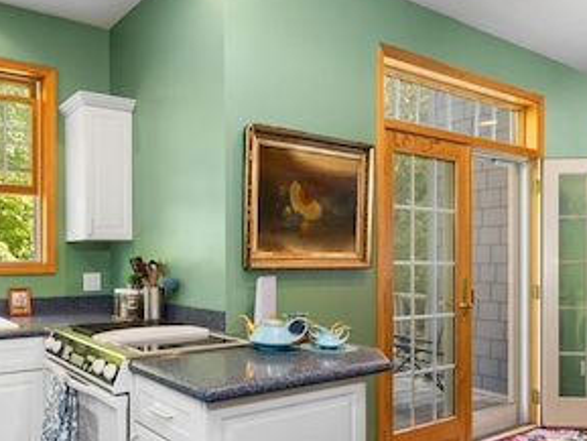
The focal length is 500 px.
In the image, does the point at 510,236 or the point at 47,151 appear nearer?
the point at 47,151

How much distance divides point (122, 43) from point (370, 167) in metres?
1.74

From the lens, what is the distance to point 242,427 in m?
1.45

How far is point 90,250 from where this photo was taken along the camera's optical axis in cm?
315

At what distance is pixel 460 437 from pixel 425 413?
39 cm

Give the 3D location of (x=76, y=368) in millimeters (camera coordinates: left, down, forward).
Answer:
(895, 616, 1886)

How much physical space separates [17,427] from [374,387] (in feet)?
6.44

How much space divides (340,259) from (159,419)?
1.52 metres

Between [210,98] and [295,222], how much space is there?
0.75 m

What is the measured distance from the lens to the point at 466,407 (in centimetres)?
367

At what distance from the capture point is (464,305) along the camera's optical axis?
372 cm

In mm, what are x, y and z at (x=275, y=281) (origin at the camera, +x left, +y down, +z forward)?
(115, 303, 2493)

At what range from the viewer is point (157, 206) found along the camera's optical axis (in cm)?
283

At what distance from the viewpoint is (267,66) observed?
259 cm

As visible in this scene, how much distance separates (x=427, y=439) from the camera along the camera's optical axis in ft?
11.1

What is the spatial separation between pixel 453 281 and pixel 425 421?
923 millimetres

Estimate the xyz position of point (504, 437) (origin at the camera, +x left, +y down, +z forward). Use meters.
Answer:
(-1.43, 1.59, 4.06)

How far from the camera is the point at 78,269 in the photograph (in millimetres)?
3083

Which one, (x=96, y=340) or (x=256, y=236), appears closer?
(x=96, y=340)

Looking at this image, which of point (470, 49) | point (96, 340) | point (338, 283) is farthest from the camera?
point (470, 49)

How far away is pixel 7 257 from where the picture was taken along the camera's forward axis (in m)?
2.82

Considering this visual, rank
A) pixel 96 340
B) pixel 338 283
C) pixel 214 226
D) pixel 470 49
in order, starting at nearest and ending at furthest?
pixel 96 340 → pixel 214 226 → pixel 338 283 → pixel 470 49

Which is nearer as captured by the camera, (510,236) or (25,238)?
(25,238)
